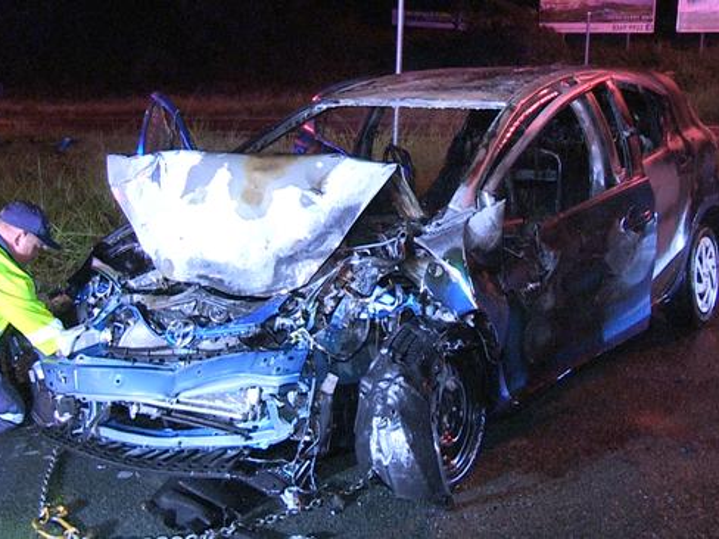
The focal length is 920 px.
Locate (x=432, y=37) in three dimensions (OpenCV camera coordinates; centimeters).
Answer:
(303, -964, 3840)

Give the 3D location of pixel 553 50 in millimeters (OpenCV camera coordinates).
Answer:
(7138, -8061, 34089)

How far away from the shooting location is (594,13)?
34.6 meters

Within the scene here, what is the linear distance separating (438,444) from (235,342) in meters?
0.92

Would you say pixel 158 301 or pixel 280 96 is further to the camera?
pixel 280 96

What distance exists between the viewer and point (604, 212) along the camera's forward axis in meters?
4.68

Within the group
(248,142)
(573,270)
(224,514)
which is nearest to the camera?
(224,514)

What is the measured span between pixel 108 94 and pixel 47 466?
33.9 meters

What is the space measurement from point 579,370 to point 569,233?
133 centimetres

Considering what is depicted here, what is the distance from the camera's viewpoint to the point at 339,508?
3.80m

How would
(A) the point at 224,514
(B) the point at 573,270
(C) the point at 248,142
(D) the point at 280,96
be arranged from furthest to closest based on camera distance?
(D) the point at 280,96 > (C) the point at 248,142 > (B) the point at 573,270 > (A) the point at 224,514

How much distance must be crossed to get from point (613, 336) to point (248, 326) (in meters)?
2.10

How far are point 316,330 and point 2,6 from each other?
43.0 m

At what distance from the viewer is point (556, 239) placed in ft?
14.3

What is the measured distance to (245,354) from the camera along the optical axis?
11.9 ft

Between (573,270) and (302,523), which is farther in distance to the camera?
(573,270)

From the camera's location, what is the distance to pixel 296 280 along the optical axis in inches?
153

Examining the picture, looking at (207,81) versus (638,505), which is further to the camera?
(207,81)

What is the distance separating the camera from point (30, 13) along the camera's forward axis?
41788mm

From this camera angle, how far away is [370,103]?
5055 mm

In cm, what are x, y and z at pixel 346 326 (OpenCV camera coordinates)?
(-5, 23, 380)

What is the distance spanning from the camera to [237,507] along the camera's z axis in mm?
3787

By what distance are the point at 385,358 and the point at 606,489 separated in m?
1.16
